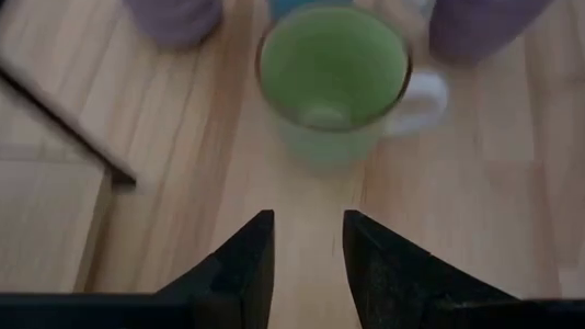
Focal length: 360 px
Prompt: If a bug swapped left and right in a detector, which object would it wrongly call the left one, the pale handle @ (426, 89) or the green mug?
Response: the pale handle

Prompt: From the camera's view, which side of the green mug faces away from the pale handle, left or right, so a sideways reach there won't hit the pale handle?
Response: left

